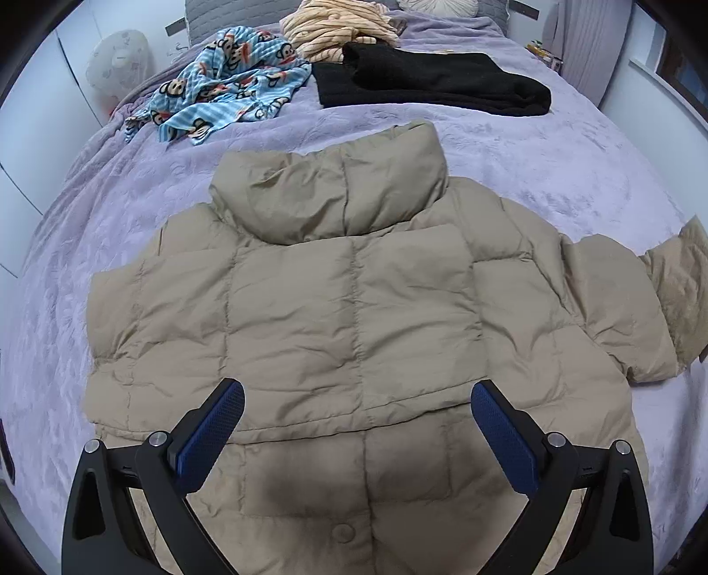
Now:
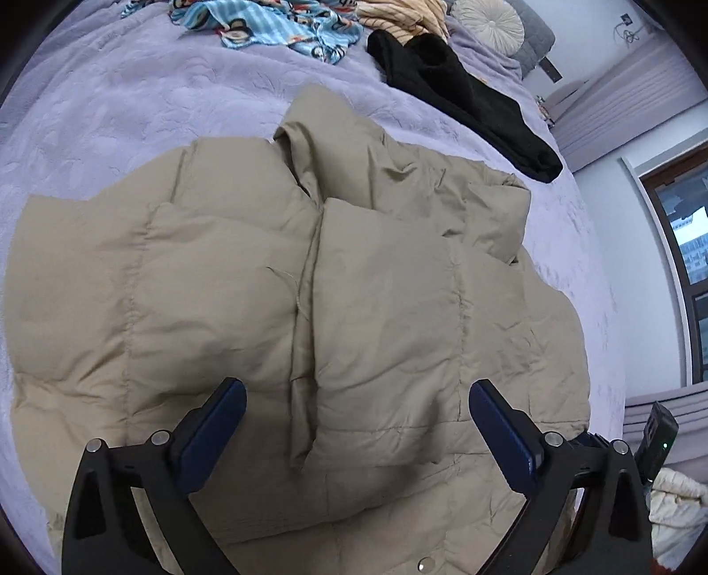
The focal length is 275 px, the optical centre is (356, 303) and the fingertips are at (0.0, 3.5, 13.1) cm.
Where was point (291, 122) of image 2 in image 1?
[210, 186]
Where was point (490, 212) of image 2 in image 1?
[371, 165]
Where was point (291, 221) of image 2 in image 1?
[212, 242]
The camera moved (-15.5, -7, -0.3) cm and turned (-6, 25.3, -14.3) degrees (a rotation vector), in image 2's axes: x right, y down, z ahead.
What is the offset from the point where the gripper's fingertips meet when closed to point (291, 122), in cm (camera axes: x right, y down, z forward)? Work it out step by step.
Same point in image 1: (210, 186)
Lens distortion: too large to triangulate
Depth by eye ≈ 14.4 cm
Right of the camera ≈ -4.1 cm
Down from the camera ≈ -11.5 cm
Offset = (right, down, depth) − fingertips = (-4.1, -11.5, 14.4) − (0.0, 3.5, 13.1) = (-4.1, -15.0, 1.3) cm
Between the fingers? no
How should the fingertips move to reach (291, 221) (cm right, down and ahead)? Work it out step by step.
Same point in image 1: (212, 242)
Lens distortion: too large to triangulate
Depth by eye ≈ 14.1 cm
Right of the camera ≈ -3.5 cm
Down from the camera ≈ -4.4 cm
Offset = (right, down, depth) − fingertips = (-3.5, -4.4, 14.1) − (0.0, 3.5, 13.1) = (-3.5, -7.9, 1.0) cm
Between the fingers? no
